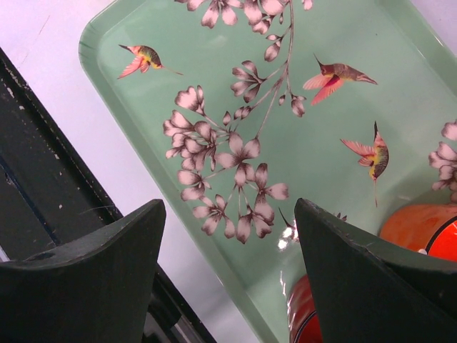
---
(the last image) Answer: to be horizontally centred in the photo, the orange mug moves left.
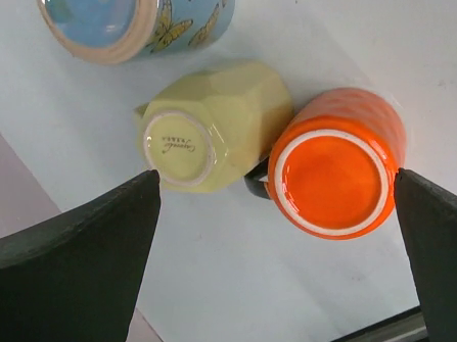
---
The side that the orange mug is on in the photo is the right.
